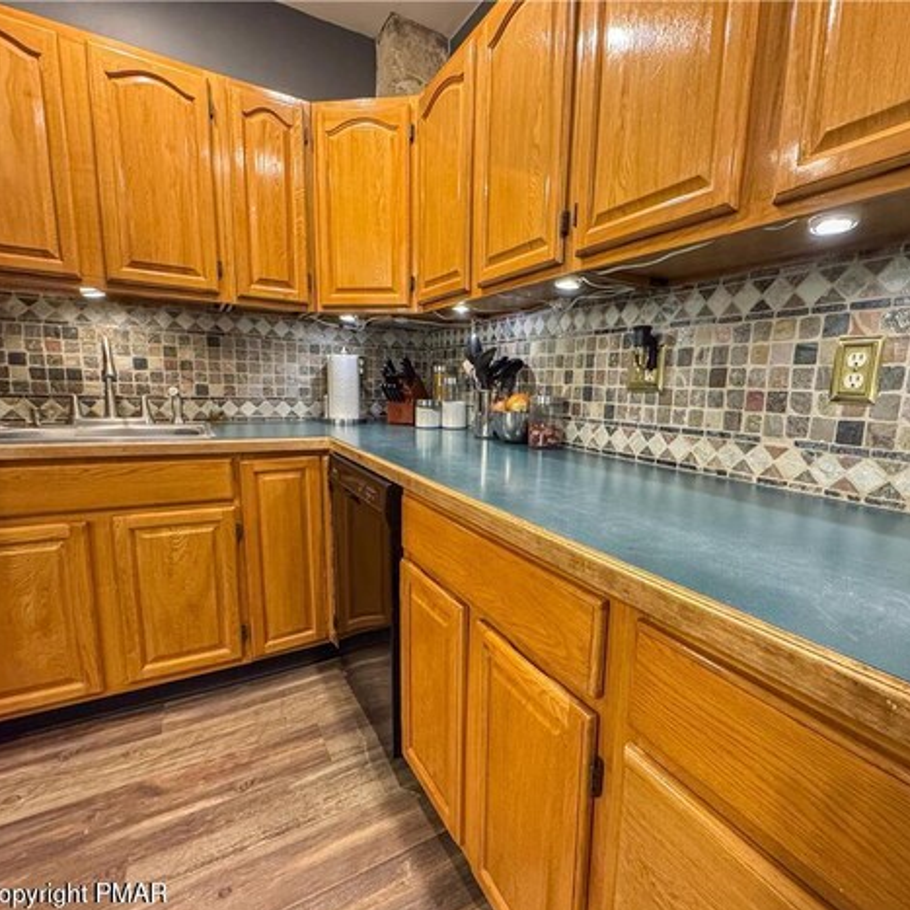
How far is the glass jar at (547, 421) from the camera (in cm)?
165.0
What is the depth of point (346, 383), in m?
2.162
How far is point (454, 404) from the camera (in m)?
2.050
